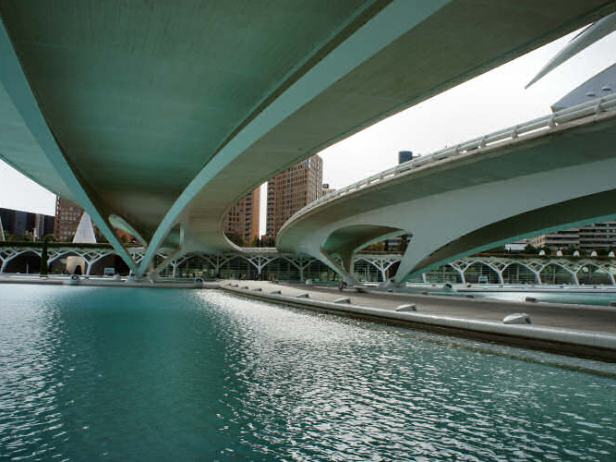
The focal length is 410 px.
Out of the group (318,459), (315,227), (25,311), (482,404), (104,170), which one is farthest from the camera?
(315,227)

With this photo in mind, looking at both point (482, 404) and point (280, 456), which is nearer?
point (280, 456)

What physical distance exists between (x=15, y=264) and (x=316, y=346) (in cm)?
6581

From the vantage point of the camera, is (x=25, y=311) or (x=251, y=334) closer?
(x=251, y=334)

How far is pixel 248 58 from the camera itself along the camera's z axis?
9.69m

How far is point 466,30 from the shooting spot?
634 centimetres

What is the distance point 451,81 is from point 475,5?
7.81ft

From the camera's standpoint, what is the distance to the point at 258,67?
1015 centimetres

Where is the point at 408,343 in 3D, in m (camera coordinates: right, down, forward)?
(2.19, 2.44, 8.83)

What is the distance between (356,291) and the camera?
23035 millimetres

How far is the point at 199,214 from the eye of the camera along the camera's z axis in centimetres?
2562

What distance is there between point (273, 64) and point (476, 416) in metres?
8.55

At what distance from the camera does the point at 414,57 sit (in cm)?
713

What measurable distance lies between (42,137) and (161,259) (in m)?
50.0

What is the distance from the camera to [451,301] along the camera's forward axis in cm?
1557

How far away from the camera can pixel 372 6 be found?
7364mm

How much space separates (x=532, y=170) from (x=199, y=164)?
14.2 m

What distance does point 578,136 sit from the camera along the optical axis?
467 inches

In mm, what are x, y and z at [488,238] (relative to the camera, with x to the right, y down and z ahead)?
(9462, 416, 21263)

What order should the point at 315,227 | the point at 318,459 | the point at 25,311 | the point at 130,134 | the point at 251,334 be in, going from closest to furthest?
the point at 318,459 < the point at 251,334 < the point at 25,311 < the point at 130,134 < the point at 315,227

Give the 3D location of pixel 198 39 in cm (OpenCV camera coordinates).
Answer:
(-244, -426, 906)

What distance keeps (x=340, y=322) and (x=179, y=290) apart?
59.9 ft

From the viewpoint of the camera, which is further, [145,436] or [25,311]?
[25,311]
